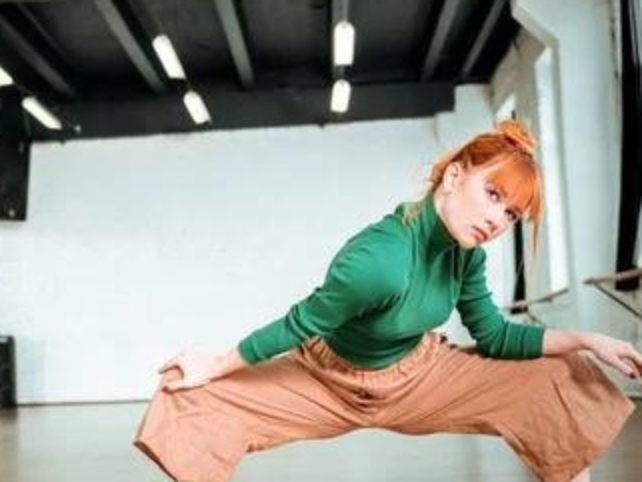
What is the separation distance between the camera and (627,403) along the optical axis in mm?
1809

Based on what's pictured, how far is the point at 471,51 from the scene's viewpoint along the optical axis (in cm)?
1002

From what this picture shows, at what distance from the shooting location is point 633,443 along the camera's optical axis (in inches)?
153

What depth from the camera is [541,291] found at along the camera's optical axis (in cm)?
940

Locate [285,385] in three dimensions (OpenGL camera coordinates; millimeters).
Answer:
(-76, -300, -1830)

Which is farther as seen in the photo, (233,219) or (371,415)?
(233,219)

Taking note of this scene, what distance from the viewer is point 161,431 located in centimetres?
169

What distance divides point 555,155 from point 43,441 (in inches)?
217

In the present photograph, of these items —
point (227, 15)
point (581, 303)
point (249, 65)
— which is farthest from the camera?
point (249, 65)

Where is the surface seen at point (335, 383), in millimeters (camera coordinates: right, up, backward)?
(28, -298, -1850)

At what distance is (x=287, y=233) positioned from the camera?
1123cm

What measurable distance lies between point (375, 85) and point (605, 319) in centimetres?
484

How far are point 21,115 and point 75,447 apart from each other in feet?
23.7

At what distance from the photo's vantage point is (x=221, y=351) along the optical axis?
11269 millimetres

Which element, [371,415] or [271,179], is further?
[271,179]

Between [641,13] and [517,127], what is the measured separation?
18.2ft

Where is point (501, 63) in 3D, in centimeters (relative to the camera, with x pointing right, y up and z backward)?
(208, 206, -1034)

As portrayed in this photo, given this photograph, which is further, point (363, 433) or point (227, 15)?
point (227, 15)

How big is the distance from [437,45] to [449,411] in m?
8.04

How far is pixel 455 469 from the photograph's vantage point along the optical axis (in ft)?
10.9

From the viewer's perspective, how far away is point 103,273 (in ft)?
36.5

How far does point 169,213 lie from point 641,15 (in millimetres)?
6471

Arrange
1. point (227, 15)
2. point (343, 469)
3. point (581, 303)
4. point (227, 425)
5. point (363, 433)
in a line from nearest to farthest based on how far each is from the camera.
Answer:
point (227, 425) < point (343, 469) < point (363, 433) < point (581, 303) < point (227, 15)
